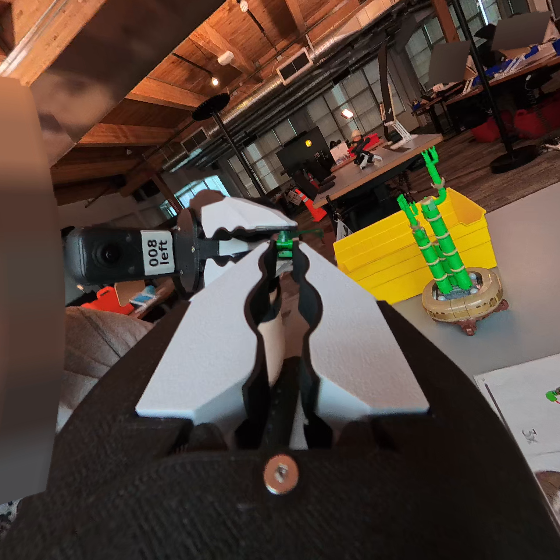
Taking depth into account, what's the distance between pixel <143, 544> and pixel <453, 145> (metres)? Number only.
5.83
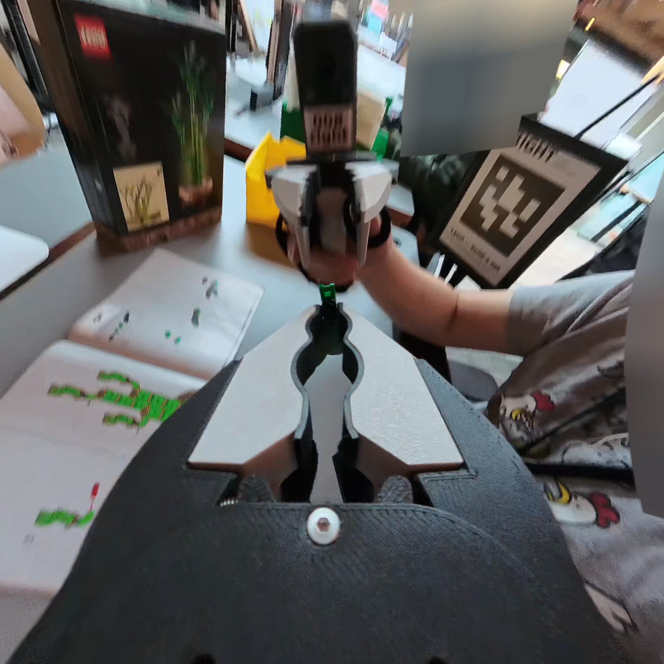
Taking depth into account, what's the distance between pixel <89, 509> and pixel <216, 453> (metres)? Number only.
0.28
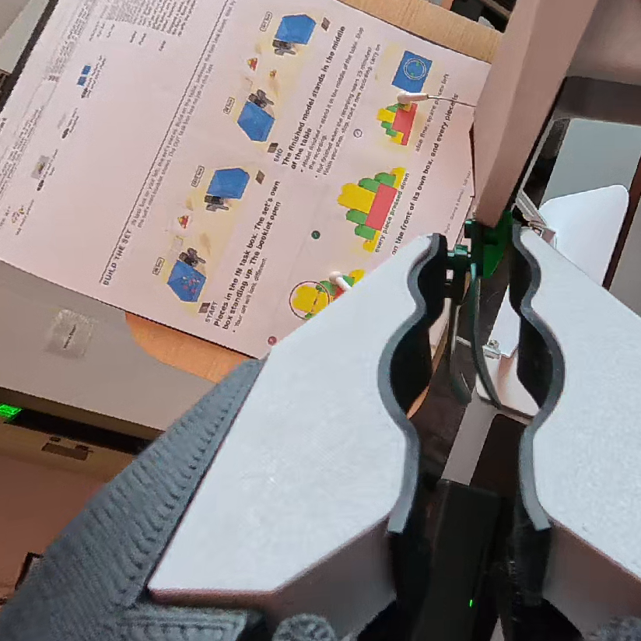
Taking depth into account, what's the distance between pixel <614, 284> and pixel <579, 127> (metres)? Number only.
0.24
